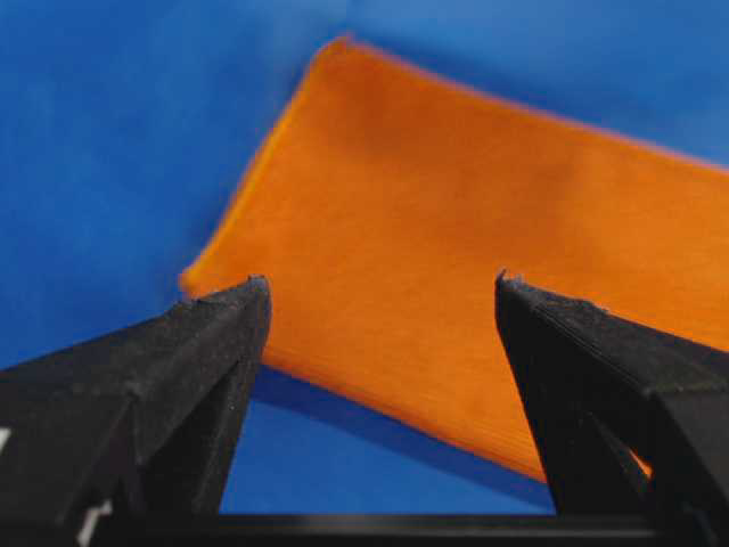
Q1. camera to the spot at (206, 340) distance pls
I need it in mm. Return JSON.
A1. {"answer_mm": 106}

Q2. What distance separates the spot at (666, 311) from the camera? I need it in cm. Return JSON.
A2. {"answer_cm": 27.9}

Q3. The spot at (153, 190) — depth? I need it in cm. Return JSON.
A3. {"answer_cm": 30.3}

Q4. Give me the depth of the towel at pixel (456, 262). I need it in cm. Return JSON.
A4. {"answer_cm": 28.7}

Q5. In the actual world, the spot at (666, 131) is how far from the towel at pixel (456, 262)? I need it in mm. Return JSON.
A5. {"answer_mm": 123}

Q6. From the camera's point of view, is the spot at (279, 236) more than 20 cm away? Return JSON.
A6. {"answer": true}

